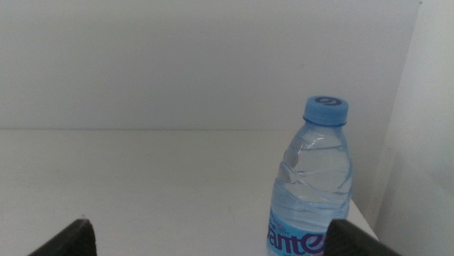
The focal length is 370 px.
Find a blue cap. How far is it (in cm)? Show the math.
Location: (326, 109)
Edges: (305, 107), (346, 114)
Apparent span = sqrt((346 - 305)**2 + (114 - 107)**2) = 42 px
Physical span ~ 3.0 cm
Distance from the camera = focal length * physical span / apparent span = 370 * 3.0 / 42 = 26.4 cm
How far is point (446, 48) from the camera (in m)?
0.484
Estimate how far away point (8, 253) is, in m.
0.364
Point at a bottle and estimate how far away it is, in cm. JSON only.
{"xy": [311, 188], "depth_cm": 29.6}
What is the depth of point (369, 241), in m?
0.098
